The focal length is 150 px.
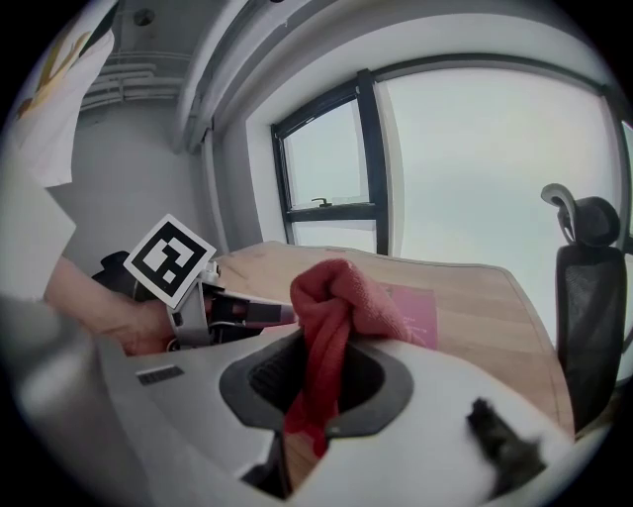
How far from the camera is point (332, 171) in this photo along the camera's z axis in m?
1.037

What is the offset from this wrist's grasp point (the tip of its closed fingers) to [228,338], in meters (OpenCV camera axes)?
(-0.104, 0.053, 0.048)

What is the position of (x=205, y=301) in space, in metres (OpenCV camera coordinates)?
(-0.111, 0.048, 0.122)

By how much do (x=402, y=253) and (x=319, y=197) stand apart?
763 millimetres

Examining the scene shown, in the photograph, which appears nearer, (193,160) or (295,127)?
(295,127)

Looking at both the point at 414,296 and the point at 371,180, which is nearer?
the point at 414,296

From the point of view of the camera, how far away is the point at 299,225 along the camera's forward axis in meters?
1.432

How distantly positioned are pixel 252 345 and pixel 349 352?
5.3 cm

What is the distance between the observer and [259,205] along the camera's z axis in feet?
3.944

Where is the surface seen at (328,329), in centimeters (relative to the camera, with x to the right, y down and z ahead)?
(0.6, 4.4, 8.0)

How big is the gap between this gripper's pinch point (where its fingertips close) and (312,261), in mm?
502

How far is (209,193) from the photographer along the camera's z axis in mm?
1364

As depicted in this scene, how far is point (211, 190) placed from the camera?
1355 millimetres

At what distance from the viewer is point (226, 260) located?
787mm

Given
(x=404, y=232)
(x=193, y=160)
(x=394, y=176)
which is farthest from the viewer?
(x=193, y=160)

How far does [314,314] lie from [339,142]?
116.9cm

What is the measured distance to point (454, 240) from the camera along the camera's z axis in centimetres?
66.0

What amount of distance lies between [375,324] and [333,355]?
0.030 metres

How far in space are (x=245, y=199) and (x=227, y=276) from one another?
982mm

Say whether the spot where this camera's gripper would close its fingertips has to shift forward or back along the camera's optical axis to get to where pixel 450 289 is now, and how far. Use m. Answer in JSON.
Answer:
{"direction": "forward", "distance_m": 0.185}

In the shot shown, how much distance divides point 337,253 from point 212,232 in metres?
1.746

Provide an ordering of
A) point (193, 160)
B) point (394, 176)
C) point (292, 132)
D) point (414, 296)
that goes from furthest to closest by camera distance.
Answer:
point (193, 160) → point (292, 132) → point (394, 176) → point (414, 296)

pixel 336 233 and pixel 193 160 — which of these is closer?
pixel 336 233

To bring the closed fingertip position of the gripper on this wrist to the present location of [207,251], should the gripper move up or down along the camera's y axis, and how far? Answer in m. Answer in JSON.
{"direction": "up", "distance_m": 0.054}

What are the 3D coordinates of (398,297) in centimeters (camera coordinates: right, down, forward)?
(12.3, 7.0, 21.0)

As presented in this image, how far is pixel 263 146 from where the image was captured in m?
1.127

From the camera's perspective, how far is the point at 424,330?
142 millimetres
